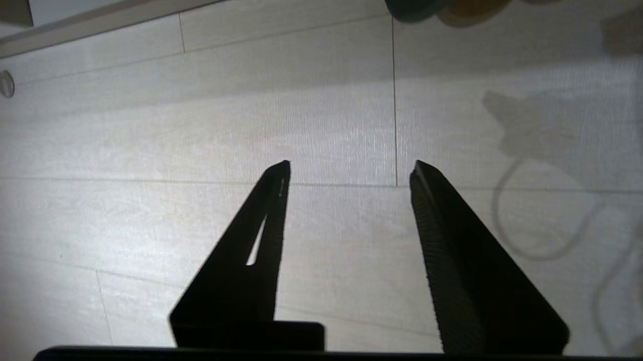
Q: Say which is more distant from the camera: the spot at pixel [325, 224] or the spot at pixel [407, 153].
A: spot at pixel [325, 224]
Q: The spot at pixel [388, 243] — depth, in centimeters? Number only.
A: 41.3
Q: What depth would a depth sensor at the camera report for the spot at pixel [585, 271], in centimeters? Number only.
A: 33.4
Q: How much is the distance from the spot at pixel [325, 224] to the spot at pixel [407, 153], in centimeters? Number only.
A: 14.5
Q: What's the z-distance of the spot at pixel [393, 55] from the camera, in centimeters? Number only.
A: 36.6
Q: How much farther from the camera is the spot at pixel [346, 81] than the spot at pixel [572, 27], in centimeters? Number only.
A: 9.3
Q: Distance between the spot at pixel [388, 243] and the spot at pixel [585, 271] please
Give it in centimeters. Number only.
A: 20.5
